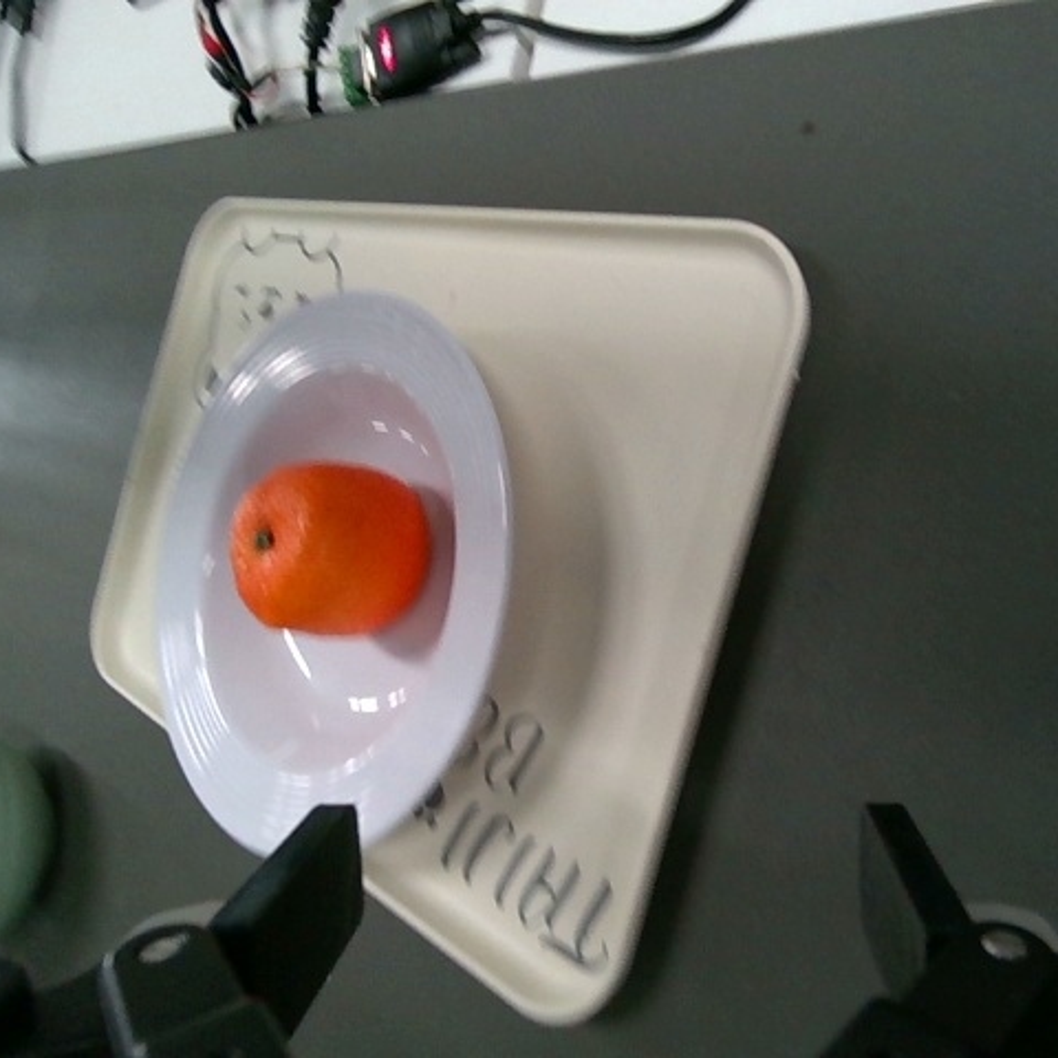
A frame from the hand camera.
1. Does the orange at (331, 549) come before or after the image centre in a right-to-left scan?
after
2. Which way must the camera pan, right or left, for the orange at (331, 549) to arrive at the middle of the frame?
left
